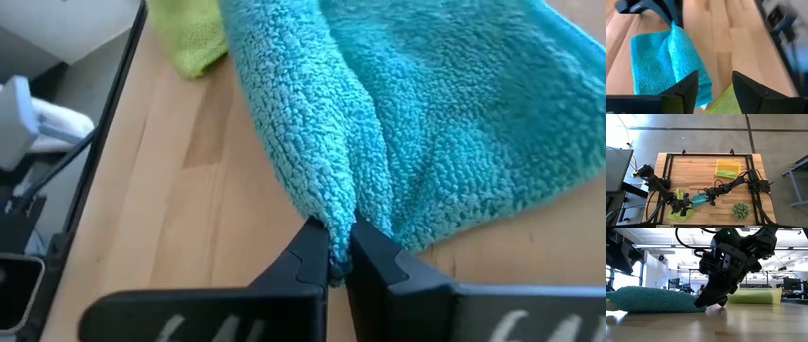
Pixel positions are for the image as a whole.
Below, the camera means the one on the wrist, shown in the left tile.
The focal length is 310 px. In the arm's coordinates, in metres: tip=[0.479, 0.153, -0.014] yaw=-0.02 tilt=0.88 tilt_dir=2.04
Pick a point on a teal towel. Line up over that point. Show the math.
Teal towel: pixel (333, 220)
Spot straight below the gripper: (332, 225)
Gap right in the picture ≈ 0.007 m
Gap up in the picture ≈ -0.003 m
Picture right, in the arm's axes = (cos(yaw), sin(yaw)) = (cos(-0.02), sin(-0.02)) = (1.000, -0.020)
Picture up, in the arm's axes = (-sin(yaw), cos(yaw)) = (0.020, 1.000)
Move = gap right * picture right + gap up * picture up = 0.007 * (1.000, -0.020) + (-0.003) * (0.020, 1.000) = (0.007, -0.003) m
Target = tip + move = (0.479, 0.153) + (0.007, -0.003) = (0.486, 0.150) m
Distance to move = sqrt(0.007^2 + (-0.003)^2) = 0.008 m
Lined up already (within 0.02 m)? 0.008 < 0.02, so yes
